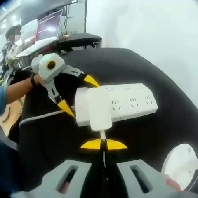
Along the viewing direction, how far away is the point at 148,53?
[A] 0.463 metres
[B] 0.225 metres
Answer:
A
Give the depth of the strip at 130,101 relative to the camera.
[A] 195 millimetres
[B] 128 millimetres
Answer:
A
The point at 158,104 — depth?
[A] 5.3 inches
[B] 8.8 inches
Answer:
B
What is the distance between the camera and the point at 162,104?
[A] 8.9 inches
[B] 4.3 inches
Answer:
A
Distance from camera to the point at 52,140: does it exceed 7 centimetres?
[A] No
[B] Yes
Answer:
B
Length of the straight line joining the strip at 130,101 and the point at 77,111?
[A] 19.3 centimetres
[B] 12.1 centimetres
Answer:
B
